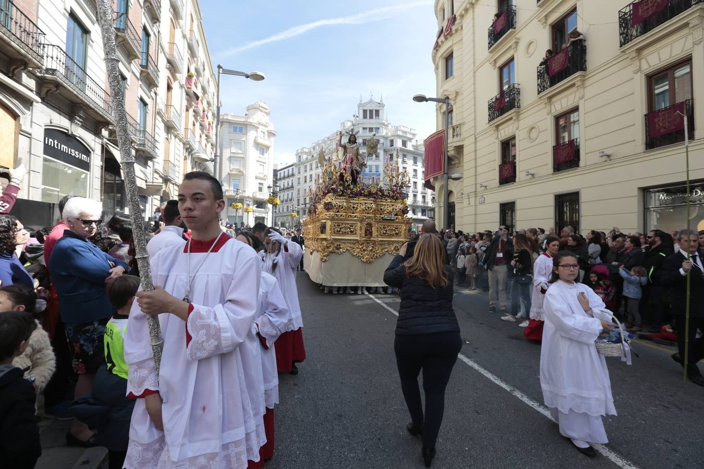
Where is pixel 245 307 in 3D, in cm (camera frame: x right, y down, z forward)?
(-49, 34, 167)

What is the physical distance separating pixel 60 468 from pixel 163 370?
178 centimetres

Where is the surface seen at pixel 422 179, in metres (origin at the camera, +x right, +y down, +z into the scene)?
(13.70, -10.67, 70.19)

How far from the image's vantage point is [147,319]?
1595mm

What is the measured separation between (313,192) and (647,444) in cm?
1027

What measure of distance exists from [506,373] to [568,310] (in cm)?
169

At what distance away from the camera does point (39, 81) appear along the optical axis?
923 centimetres

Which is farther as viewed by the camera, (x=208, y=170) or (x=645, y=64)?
(x=208, y=170)

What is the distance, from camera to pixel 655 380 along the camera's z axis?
4.39 m

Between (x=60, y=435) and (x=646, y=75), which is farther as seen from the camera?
(x=646, y=75)

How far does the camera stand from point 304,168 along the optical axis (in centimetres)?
7888

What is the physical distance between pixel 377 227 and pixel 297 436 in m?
7.57

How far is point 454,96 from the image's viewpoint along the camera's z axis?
19.7 m

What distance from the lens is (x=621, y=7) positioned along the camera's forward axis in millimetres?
10453

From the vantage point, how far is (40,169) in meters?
9.43

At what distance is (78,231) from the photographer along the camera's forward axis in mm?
2988

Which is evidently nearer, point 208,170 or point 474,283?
point 474,283

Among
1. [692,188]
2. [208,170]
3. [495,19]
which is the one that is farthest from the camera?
[208,170]

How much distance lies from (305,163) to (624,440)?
7712 cm

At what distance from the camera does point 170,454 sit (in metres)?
1.59

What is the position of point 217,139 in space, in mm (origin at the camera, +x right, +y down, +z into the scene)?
(-4784, -3359, 12844)

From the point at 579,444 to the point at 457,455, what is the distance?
1.01m

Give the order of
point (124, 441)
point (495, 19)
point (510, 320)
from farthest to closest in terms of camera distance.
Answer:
1. point (495, 19)
2. point (510, 320)
3. point (124, 441)
